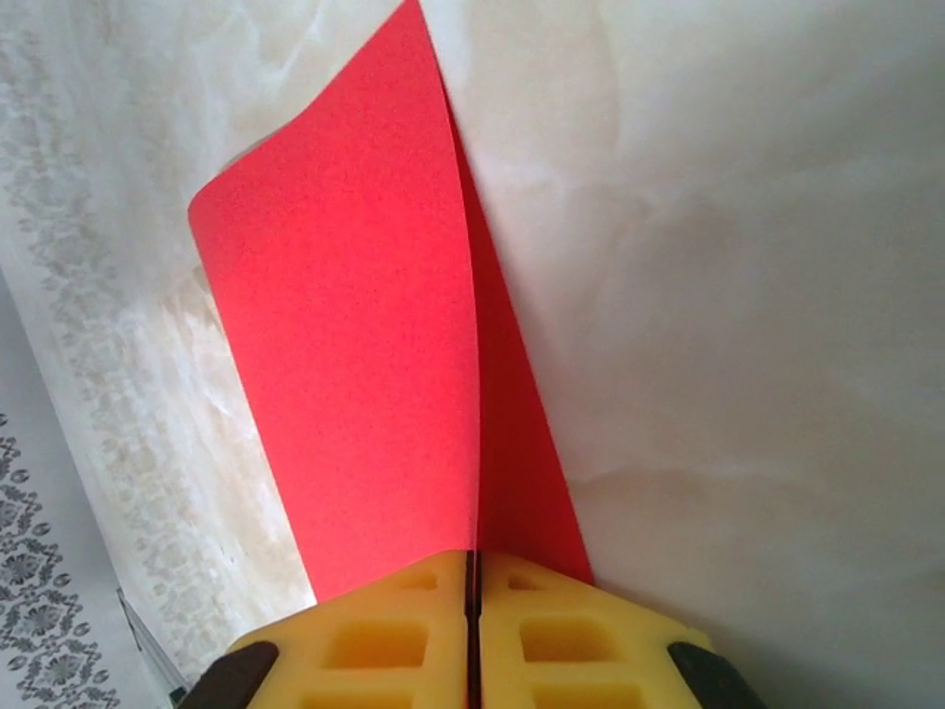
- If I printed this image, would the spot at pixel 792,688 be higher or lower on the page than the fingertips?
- lower
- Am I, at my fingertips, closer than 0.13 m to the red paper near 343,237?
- yes
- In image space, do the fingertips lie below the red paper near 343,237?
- yes
